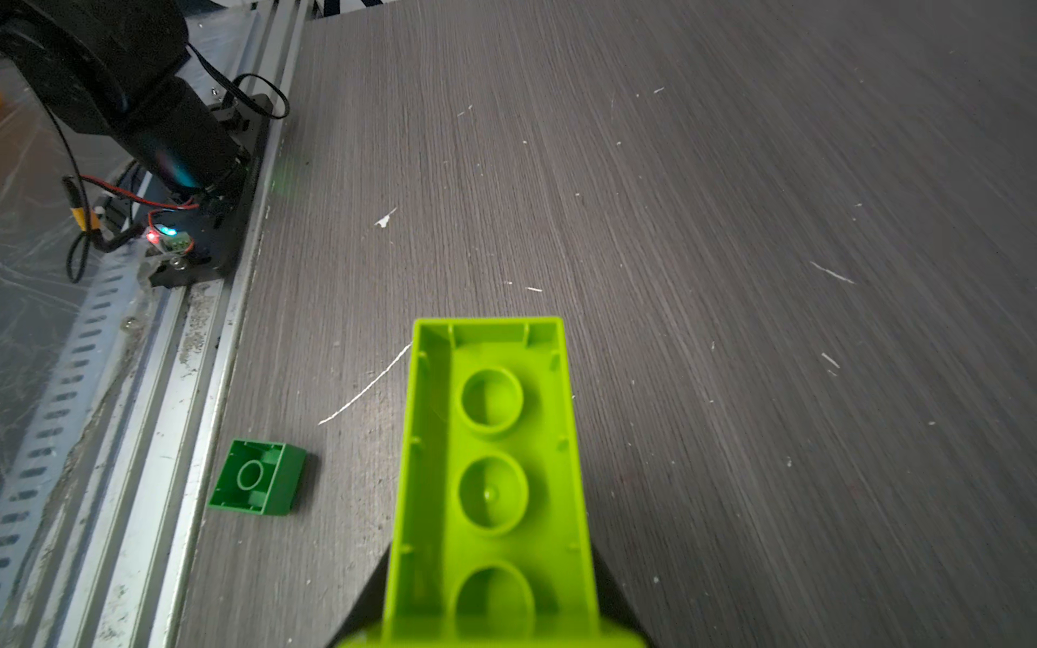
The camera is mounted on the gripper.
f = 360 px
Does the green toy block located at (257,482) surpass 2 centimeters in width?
yes
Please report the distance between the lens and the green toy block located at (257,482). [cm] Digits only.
18.3
